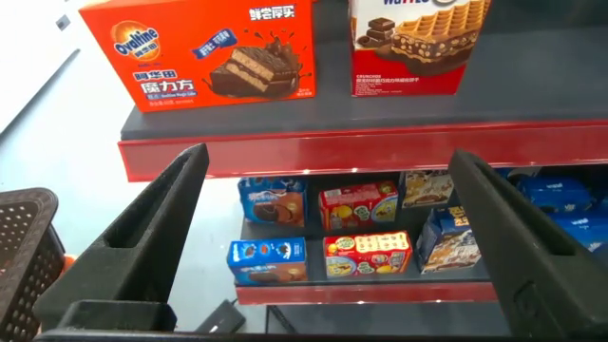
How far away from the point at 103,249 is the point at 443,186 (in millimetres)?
606

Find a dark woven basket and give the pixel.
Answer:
[23,248]

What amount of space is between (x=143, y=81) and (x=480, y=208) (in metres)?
0.27

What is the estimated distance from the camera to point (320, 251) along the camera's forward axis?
577 mm

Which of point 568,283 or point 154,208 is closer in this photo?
point 568,283

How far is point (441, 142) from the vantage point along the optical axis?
0.27 metres

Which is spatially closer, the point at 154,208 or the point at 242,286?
the point at 154,208

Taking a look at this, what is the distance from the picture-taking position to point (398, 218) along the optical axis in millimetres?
622

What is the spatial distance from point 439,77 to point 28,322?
42.5 cm

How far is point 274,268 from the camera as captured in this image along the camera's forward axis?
51.0 centimetres

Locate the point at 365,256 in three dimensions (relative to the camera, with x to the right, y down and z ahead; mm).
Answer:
(101, 134, 507)

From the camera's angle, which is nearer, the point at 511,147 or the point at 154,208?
the point at 154,208

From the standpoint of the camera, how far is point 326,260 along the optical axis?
0.51 m

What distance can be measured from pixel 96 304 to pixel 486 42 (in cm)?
40.3

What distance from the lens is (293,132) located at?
0.27 meters

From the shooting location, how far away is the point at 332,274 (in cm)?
53.6

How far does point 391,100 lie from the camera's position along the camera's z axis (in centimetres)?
27.8

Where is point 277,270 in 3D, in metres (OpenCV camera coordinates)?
(-0.042, 0.158, 0.515)
